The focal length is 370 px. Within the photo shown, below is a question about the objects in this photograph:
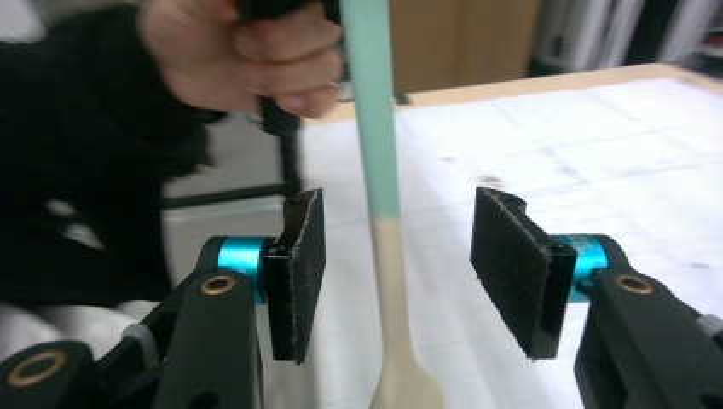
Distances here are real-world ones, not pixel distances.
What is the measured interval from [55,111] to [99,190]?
0.115 m

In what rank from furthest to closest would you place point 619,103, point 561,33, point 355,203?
point 561,33 → point 619,103 → point 355,203

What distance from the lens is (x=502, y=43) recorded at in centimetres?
178.7

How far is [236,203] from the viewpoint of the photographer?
1486 millimetres

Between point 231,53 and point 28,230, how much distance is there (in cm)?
22.4

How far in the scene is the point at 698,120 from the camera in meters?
0.403

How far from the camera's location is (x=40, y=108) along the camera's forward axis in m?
0.240

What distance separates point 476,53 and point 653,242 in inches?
68.68

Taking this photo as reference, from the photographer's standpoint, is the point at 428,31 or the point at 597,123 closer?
the point at 597,123

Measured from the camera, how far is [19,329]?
234 millimetres

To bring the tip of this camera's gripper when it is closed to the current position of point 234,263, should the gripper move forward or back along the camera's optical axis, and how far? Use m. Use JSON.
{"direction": "back", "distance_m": 0.032}

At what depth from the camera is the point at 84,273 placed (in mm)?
301

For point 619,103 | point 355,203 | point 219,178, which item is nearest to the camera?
point 355,203

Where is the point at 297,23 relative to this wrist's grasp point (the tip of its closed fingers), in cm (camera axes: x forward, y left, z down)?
(6.4, 3.9, -9.6)

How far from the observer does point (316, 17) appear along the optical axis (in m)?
0.178

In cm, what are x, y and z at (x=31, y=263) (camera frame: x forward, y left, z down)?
(27.3, 24.5, 4.3)

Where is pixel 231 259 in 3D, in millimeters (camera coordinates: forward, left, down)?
(81, 28, 12)

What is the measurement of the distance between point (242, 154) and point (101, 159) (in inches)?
63.13

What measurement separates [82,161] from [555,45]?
224.9cm

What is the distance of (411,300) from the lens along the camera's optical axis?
24.0 centimetres

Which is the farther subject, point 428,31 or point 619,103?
point 428,31

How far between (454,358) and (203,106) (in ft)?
0.706

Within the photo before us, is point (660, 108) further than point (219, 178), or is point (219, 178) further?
point (219, 178)

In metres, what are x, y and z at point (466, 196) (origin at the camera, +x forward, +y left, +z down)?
(0.323, -0.092, -0.007)

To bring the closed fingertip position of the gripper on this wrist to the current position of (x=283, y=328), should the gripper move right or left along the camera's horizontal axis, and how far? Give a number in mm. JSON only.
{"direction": "left", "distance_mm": 25}

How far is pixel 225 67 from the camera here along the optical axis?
0.701ft

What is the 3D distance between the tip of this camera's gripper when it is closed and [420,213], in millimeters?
201
